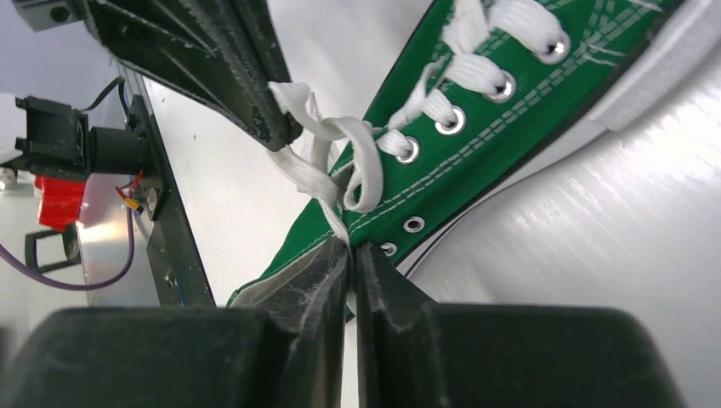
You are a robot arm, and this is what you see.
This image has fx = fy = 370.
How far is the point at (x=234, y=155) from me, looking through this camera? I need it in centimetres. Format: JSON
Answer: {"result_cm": 34.1}
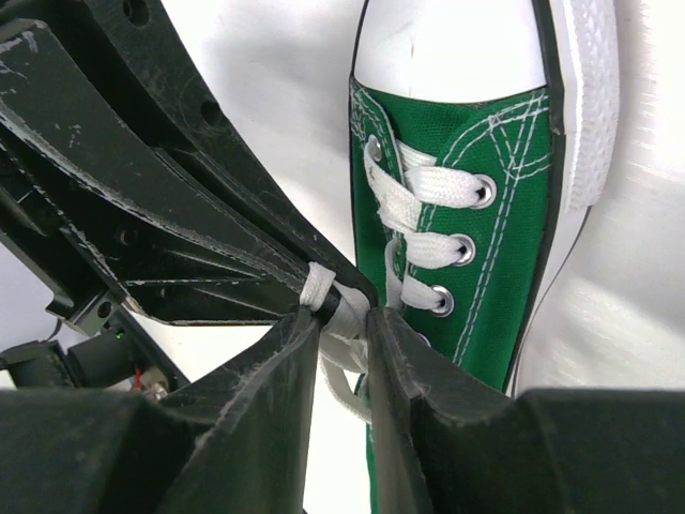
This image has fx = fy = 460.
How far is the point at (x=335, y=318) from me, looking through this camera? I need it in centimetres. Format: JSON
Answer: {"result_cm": 14.2}
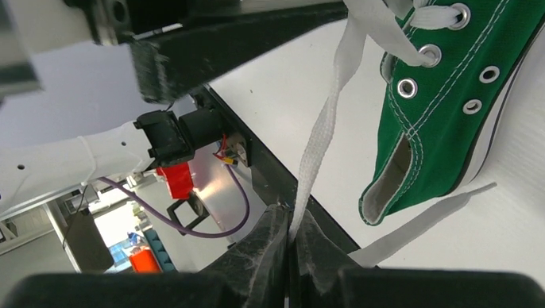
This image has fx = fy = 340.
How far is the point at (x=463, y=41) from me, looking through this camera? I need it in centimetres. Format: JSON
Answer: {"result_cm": 13.6}
